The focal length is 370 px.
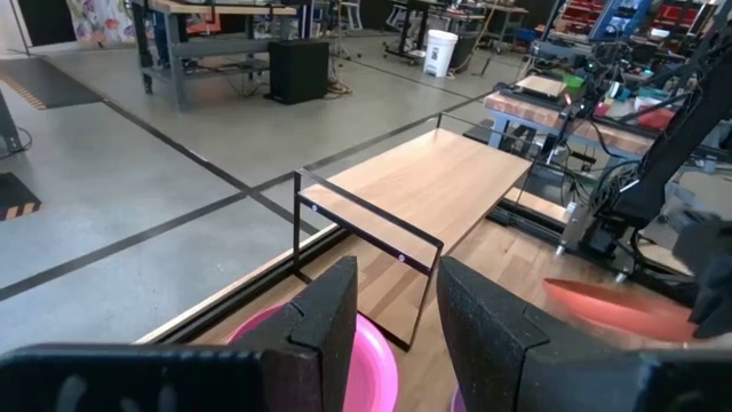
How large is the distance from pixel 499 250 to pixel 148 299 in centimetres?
146.0

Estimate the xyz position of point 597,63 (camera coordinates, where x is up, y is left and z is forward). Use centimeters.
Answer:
(63.8, -100.5, 160.8)

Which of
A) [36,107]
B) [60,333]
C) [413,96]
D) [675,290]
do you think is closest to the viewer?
[675,290]

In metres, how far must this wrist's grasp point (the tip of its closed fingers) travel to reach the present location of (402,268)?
0.505

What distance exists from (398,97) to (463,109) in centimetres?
81.1

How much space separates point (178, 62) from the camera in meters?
3.148

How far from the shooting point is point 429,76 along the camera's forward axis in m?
5.605

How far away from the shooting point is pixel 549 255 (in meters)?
0.695

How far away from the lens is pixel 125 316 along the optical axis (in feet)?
4.732

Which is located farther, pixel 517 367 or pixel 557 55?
pixel 557 55

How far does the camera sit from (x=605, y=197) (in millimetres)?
653

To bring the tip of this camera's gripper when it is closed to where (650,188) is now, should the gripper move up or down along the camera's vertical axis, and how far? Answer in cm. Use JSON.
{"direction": "up", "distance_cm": 5.2}

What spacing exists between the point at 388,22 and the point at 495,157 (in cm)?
560.8

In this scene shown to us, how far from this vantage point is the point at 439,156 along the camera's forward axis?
0.641m

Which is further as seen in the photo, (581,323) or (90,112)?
(90,112)

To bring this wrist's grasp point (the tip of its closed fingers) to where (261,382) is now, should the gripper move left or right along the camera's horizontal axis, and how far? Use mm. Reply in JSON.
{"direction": "left", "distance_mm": 20}

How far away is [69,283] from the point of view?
1.542m

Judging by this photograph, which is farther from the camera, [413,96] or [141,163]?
[413,96]

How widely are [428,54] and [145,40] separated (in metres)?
3.592

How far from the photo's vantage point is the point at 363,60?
588.2cm

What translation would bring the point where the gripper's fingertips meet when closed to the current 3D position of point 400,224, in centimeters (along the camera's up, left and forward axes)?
(0.2, -2.4, 28.1)

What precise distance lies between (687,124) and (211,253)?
1815mm

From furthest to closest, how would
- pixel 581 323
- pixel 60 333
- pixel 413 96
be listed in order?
1. pixel 413 96
2. pixel 60 333
3. pixel 581 323

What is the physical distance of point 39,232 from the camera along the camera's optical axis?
5.797 feet

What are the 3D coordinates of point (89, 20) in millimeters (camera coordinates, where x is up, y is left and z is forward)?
(2259, 3331, 4380)

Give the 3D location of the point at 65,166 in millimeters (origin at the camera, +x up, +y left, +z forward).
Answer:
(266, 1892, 2291)

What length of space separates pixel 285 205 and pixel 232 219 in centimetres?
32.7
